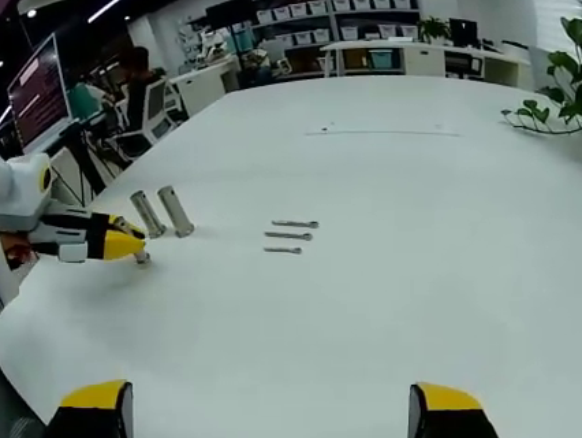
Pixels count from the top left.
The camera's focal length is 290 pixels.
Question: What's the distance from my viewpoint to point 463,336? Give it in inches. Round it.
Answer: About 7 in from the camera.

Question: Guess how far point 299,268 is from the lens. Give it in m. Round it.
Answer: 0.26 m or so.

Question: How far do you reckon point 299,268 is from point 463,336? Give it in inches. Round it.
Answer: roughly 6 in

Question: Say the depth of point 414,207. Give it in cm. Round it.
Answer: The depth is 31 cm.

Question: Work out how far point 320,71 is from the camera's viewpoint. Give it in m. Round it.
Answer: The camera is 4.67 m from point 320,71.

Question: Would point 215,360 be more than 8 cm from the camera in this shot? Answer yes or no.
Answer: Yes

